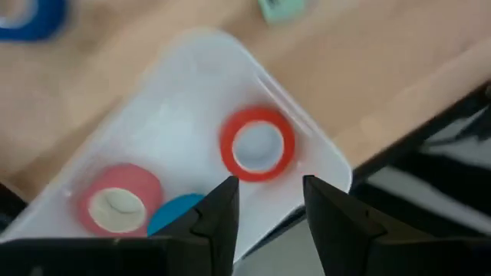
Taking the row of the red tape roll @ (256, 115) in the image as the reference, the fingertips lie below it.
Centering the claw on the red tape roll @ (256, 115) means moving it 0.3 centimetres left and 0.3 centimetres up.
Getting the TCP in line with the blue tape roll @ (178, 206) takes 7.0 centimetres left and 7.0 centimetres down.
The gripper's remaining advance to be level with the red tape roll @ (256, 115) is 11.3 centimetres.
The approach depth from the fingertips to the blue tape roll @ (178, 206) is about 8.4 centimetres.
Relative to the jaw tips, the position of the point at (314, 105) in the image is higher.
